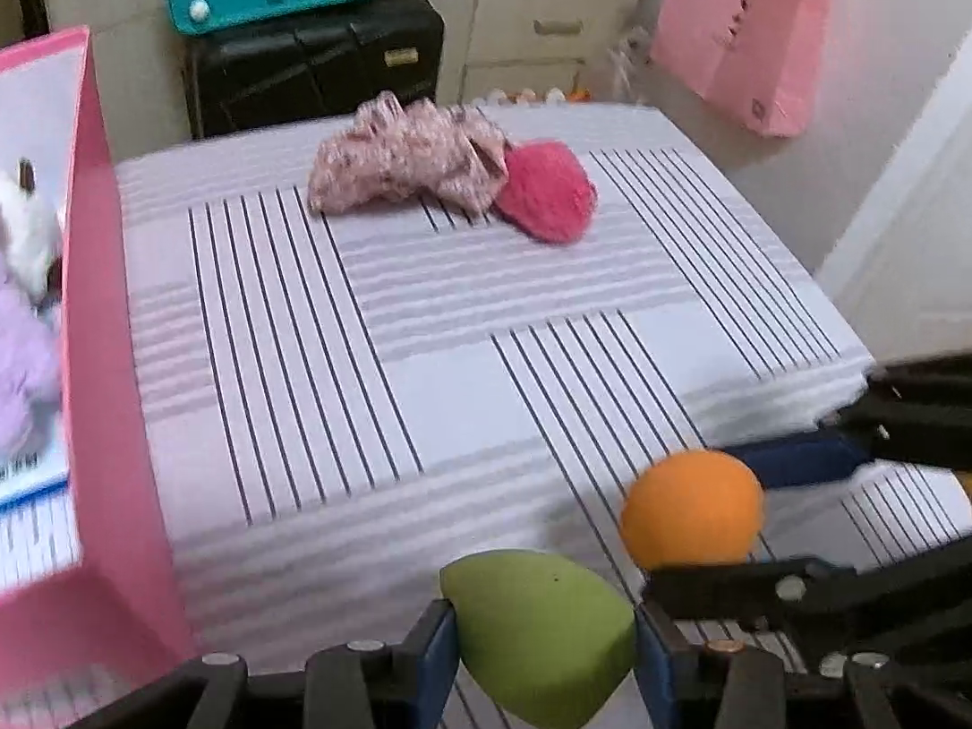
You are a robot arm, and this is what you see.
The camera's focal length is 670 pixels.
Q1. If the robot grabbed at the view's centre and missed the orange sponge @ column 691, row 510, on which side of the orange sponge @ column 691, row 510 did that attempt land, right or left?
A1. left

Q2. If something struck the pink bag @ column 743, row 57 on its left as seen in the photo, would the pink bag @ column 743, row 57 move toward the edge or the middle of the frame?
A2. the edge

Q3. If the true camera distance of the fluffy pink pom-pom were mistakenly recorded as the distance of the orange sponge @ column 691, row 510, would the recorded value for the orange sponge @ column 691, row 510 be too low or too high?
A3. too high

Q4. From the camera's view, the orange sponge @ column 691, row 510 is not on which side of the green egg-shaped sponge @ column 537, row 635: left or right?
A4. left

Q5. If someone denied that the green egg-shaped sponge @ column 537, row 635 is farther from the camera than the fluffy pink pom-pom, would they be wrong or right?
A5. right

